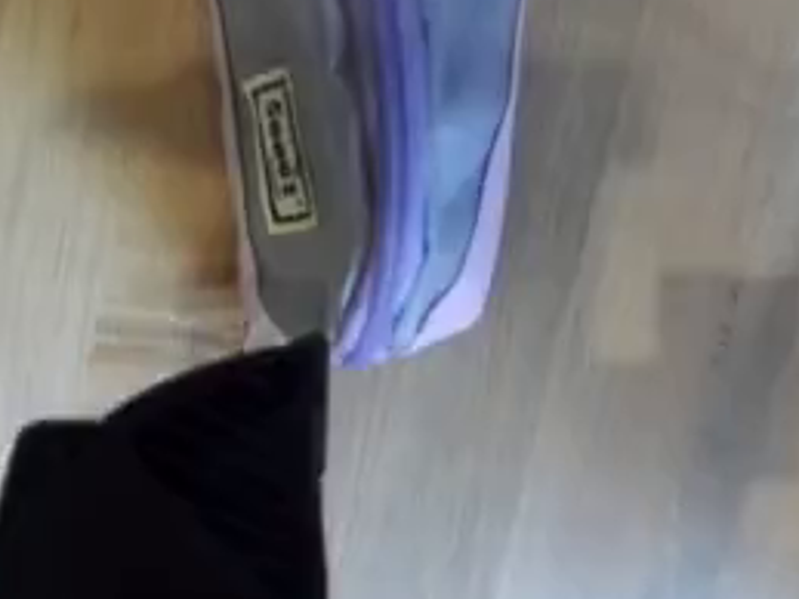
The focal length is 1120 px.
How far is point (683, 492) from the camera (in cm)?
34.3
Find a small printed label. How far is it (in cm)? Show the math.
Position in the image: (269, 91)
Edges: (266, 71), (293, 229)
Apparent size = sqrt((293 - 266)^2 + (229 - 71)^2) = 160 px
Real size: about 3.8 cm
Depth = focal length * real size / apparent size = 1120 * 3.8 / 160 = 26.6 cm
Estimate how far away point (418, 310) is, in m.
0.289
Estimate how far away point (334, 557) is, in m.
0.348
